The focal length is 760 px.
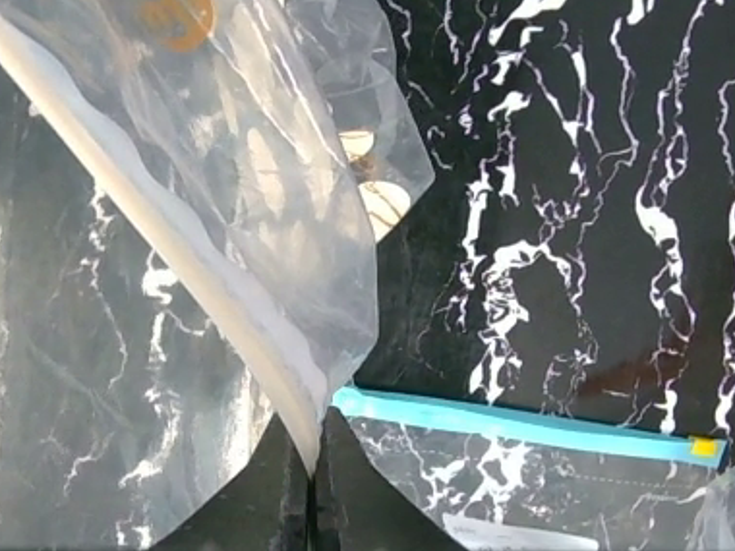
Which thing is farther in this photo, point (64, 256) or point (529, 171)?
point (529, 171)

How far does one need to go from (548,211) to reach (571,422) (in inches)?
4.59

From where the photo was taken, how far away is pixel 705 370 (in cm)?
43.1

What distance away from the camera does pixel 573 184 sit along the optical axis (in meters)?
0.41

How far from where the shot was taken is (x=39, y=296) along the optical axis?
14.90 inches

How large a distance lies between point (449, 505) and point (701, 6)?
29.4 centimetres

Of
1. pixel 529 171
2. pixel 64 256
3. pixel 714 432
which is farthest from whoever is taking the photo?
pixel 714 432

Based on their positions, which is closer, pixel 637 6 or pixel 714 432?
pixel 637 6

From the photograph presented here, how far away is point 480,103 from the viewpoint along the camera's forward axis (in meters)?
0.40

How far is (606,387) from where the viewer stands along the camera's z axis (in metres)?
0.42

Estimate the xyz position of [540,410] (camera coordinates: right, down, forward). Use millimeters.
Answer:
(94, 75, 418)

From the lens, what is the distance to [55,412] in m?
0.38

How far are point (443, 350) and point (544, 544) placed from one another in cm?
12.9

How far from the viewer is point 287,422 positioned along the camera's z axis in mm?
127

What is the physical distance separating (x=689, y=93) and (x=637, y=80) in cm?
3.0

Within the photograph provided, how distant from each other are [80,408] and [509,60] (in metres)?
0.28

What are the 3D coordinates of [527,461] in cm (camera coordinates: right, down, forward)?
(8.8, 10.3, 41.8)

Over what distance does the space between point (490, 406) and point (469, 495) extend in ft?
0.17

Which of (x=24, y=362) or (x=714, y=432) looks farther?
(x=714, y=432)

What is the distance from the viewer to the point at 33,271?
1.238ft

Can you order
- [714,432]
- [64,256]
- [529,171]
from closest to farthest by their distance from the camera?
[64,256] < [529,171] < [714,432]

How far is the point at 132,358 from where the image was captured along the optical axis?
1.262 feet

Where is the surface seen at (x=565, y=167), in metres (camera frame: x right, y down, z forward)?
(0.103, -0.056, 0.406)
